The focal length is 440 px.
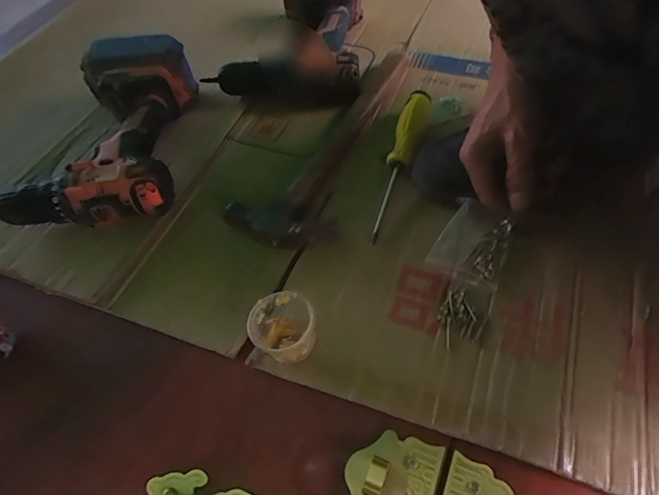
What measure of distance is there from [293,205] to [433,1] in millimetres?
482

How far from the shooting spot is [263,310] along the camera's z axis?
36.6cm

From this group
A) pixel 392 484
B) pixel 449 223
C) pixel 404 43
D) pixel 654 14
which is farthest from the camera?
pixel 404 43

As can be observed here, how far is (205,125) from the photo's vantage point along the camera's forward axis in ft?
1.804

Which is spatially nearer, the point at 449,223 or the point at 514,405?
the point at 514,405

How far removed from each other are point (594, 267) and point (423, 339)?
0.589 feet

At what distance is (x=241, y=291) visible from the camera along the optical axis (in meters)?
0.422

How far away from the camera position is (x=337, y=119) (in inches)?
21.08

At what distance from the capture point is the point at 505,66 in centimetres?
36.4

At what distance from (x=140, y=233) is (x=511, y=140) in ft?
1.157

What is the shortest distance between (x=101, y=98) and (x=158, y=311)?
0.260 m

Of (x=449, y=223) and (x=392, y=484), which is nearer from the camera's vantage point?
(x=392, y=484)

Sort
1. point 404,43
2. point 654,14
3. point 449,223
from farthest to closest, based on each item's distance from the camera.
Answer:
point 404,43 > point 449,223 > point 654,14

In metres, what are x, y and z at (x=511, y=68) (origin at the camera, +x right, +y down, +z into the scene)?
(0.153, -0.150, 0.357)

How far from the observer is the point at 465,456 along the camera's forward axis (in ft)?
1.061

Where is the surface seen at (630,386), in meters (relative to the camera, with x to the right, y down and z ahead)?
(0.239, 0.110, 0.333)

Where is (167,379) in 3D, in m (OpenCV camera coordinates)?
(-0.135, 0.111, 0.377)

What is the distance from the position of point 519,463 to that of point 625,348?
0.134 m

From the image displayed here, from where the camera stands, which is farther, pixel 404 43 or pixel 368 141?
pixel 404 43

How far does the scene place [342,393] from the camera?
13.89 inches

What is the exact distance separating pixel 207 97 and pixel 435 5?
395mm

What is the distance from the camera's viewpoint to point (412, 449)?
327mm

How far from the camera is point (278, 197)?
1.491ft
